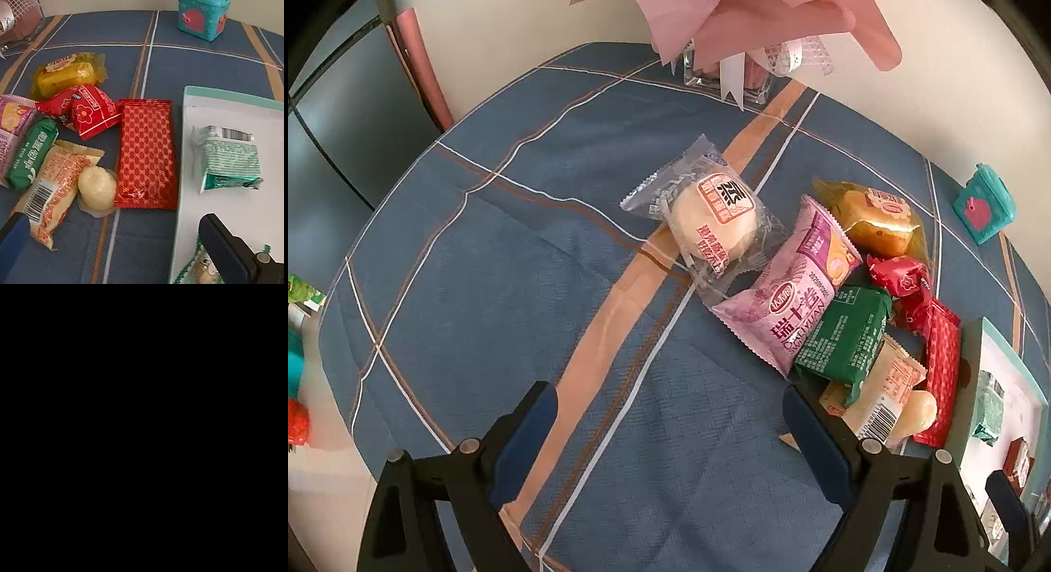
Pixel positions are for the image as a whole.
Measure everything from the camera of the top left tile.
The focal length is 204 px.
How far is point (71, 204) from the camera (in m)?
0.19
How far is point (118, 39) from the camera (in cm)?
30.7
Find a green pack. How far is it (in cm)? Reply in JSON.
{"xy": [33, 154], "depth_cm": 18.3}
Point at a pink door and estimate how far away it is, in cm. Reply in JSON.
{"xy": [195, 21], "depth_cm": 27.0}
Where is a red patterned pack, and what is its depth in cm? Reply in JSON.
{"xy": [147, 152], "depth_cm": 19.4}
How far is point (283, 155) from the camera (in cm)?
17.7
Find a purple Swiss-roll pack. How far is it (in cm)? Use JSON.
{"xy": [3, 139], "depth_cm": 19.5}
